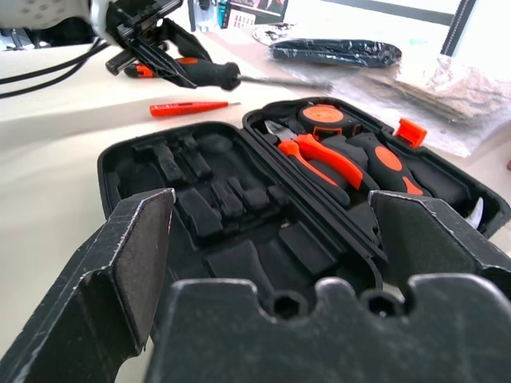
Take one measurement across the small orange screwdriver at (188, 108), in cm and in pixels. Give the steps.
True size ≈ 12.1 cm
Opposite edges: (149, 111), (238, 105)
Apparent size = √((238 - 149)² + (111 - 105)²) = 89 px
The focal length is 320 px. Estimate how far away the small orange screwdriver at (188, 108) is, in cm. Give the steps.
Distance = focal length × true size / apparent size = 320 × 12.1 / 89 = 43.5 cm
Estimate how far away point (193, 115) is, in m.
0.412
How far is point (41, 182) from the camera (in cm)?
29.8
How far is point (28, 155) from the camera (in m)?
0.330
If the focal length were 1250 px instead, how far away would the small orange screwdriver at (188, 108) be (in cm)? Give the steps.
Distance = focal length × true size / apparent size = 1250 × 12.1 / 89 = 169.9 cm
